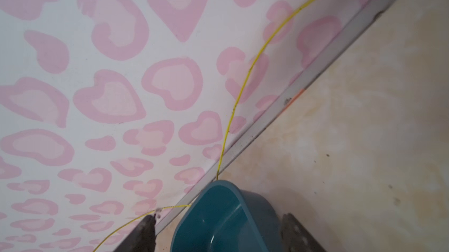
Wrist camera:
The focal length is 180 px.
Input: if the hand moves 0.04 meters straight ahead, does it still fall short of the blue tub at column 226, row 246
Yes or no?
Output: Yes.
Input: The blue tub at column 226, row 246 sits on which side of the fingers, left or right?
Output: Right.
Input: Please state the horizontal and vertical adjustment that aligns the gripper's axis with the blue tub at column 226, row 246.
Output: Right by 0.015 meters; down by 0.170 meters.
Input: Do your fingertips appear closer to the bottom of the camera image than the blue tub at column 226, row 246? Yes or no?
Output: No.
